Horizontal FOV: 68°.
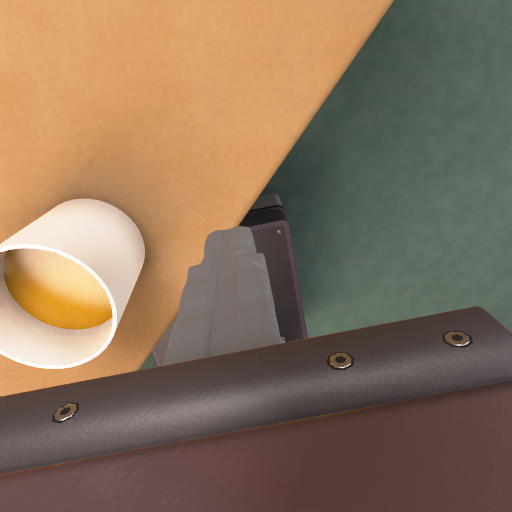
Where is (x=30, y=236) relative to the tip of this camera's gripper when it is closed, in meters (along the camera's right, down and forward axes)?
(-0.116, -0.009, 0.030)

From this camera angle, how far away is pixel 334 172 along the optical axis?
40.60 inches

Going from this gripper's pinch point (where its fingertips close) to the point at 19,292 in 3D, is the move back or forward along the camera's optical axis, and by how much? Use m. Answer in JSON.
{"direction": "forward", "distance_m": 0.074}

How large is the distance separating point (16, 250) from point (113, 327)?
0.278 feet

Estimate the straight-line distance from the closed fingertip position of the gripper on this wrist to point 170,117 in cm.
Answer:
13.8

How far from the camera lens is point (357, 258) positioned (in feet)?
3.76

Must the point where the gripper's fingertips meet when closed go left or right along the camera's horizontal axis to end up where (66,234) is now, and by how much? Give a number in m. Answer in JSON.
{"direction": "left", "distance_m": 0.101}

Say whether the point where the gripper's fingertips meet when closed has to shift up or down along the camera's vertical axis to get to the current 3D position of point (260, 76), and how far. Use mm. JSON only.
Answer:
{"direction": "up", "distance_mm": 121}

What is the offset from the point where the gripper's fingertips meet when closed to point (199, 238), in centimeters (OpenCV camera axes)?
(-3.5, -1.2, 12.6)

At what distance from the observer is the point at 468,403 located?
0.176ft

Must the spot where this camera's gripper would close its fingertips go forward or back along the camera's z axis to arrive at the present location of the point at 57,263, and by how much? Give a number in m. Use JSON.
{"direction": "forward", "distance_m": 0.067}

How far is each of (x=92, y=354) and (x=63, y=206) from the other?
0.354 feet

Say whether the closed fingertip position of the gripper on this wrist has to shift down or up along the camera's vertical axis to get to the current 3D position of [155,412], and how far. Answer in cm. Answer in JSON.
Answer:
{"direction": "down", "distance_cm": 2.9}

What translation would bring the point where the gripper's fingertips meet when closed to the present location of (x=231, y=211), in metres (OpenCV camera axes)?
(-0.008, -0.033, 0.118)

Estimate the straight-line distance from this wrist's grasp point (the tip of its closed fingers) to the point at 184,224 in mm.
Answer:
131

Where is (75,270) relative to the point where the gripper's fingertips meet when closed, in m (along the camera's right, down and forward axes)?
(-0.109, 0.012, 0.070)

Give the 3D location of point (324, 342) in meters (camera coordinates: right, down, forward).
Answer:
(0.013, 0.017, 0.073)

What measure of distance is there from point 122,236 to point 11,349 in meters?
0.10

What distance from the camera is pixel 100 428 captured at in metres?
0.06

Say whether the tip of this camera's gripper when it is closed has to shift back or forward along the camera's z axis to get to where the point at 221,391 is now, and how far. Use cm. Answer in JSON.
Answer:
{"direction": "back", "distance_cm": 11.9}
